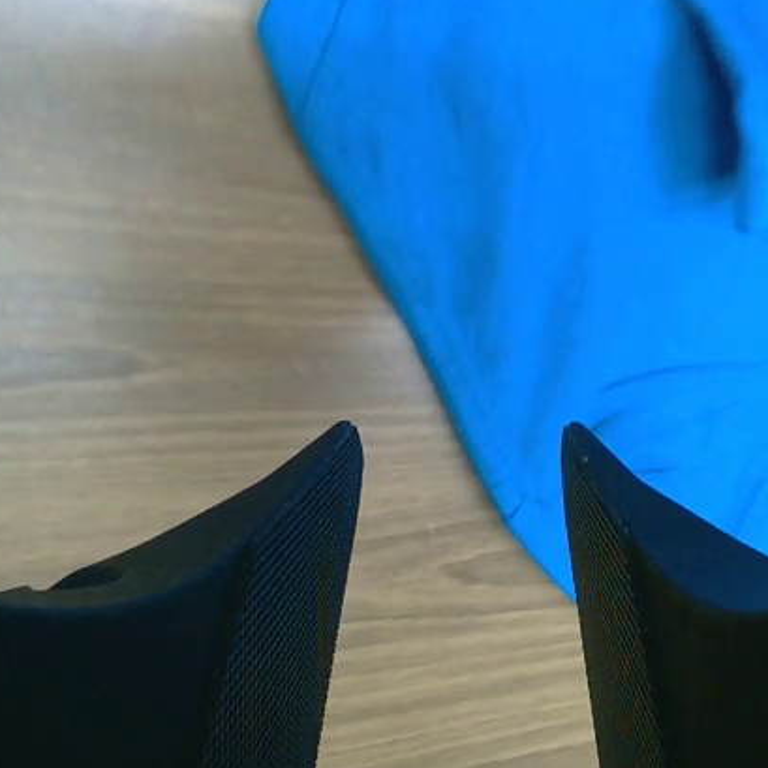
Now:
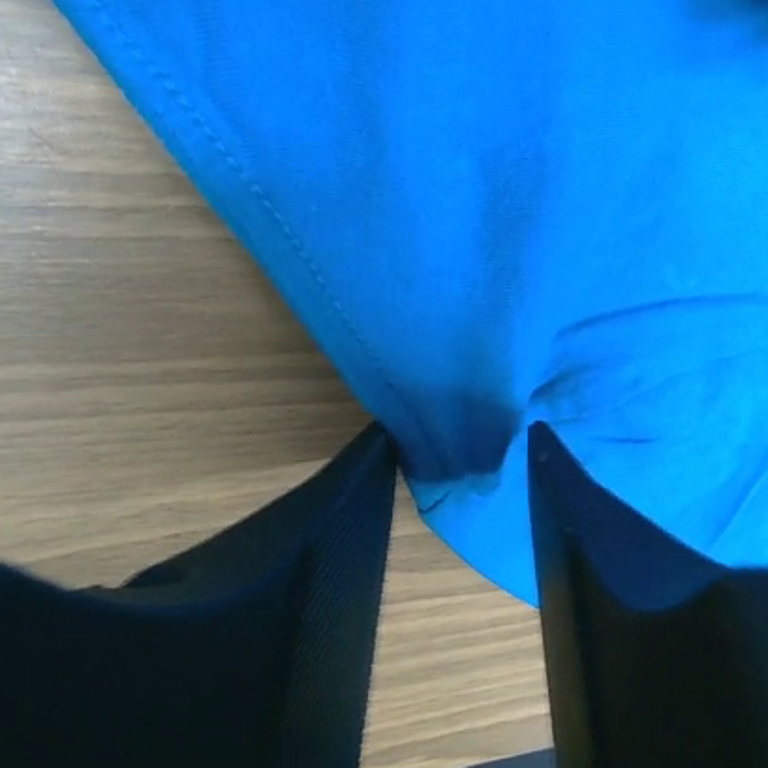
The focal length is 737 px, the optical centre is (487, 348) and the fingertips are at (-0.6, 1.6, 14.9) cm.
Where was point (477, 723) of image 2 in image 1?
[548, 745]
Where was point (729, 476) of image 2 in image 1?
[727, 504]
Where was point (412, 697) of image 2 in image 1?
[497, 711]
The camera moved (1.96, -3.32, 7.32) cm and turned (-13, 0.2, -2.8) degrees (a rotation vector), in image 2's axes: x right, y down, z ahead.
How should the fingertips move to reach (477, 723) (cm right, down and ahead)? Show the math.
Match in image 1: (548, 745)
Lens distortion: small
With the camera's turn undone = (548, 745) rotated by (13, -0.2, 2.8) degrees = (526, 552)
Shift in y = 552 - 723 = -171 px
Pixels from centre = 552 - 348 = 204 px
Depth = (focal length × move down - pixels from centre × move ahead) / shift = (737 × (-3.32) - 204 × 7.32) / (-171) = (-2446.84 - 1493.28) / (-171) = -3940.12 / (-171) = 23.0 cm
Right of the camera = (x - centre x) × depth / focal length = (477 - 487) × 23.0 / 737 = -0.3 cm
Down from the camera = (y - centre y) × depth / focal length = (723 - 348) × 23.0 / 737 = 11.7 cm
Offset = (right, down, depth) - fingertips = (-0.3, 11.7, 23.0) - (-0.6, 1.6, 14.9) = (0.3, 10.1, 8.1) cm
If I closed now, would that point be between the fingertips? no
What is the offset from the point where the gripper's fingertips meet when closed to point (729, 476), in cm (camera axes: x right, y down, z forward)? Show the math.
Match in image 1: (727, 504)
Lens distortion: small
With the camera's turn undone = (727, 504) rotated by (13, -0.2, 2.8) degrees = (715, 346)
Shift in y = 346 - 476 = -130 px
Pixels from centre = 346 - 348 = -2 px
Depth = (focal length × move down - pixels from centre × move ahead) / shift = (737 × (-3.32) - (-2) × 7.32) / (-130) = (-2446.84 - (-14.64)) / (-130) = -2432.2 / (-130) = 18.7 cm
Right of the camera = (x - centre x) × depth / focal length = (729 - 487) × 18.7 / 737 = 6.1 cm
Down from the camera = (y - centre y) × depth / focal length = (476 - 348) × 18.7 / 737 = 3.2 cm
Offset = (right, down, depth) - fingertips = (6.1, 3.2, 18.7) - (-0.6, 1.6, 14.9) = (6.7, 1.6, 3.8) cm
If I closed now, would that point be between the fingertips? no
